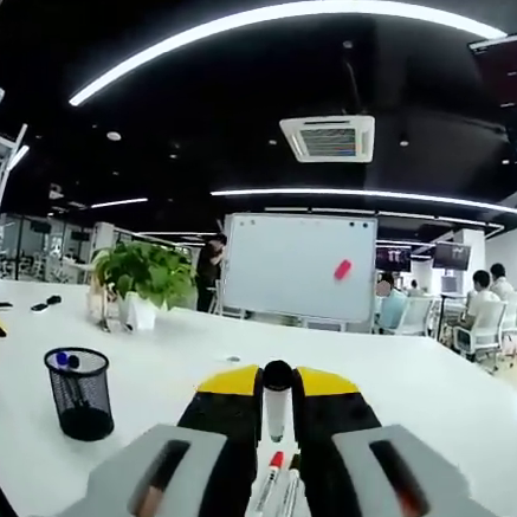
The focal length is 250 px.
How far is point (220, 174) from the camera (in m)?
3.935
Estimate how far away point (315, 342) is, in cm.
86.0
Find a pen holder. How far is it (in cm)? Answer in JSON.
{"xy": [77, 369], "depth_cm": 18.7}
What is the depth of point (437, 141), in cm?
226.2
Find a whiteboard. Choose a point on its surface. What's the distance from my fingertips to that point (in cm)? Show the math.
Where the fingertips would meet: at (288, 357), depth ≈ 12.8 cm
Whiteboard: at (282, 259), depth ≈ 148.3 cm
Forward = object depth - fingertip depth = 148.3 - 12.8 = 135.5 cm
Right of the fingertips ≈ 7.4 cm
Down from the fingertips ≈ -3.3 cm
Straight-line distance = sqrt(forward^2 + right^2 + down^2) = sqrt(135.5^2 + 7.4^2 + (-3.3)^2) = 135.7 cm
